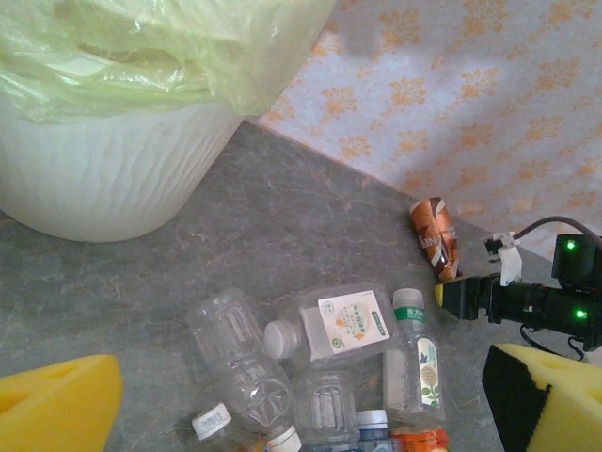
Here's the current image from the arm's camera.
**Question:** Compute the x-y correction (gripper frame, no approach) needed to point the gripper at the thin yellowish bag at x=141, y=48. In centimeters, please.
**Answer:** 7.3 centimeters left; 7.2 centimeters up

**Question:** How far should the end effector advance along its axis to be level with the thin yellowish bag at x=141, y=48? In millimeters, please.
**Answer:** 114 millimeters

